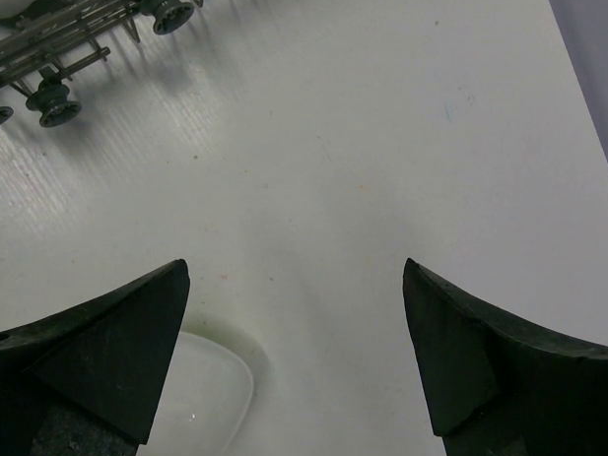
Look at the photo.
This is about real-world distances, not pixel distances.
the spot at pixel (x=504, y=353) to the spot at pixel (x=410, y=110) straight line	342mm.
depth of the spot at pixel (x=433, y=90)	382mm.
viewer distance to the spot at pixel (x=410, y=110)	377mm.
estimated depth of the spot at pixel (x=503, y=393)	72mm.
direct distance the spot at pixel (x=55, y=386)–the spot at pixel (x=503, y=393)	84mm.
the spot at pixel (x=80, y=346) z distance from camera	81mm.
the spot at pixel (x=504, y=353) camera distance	72mm.
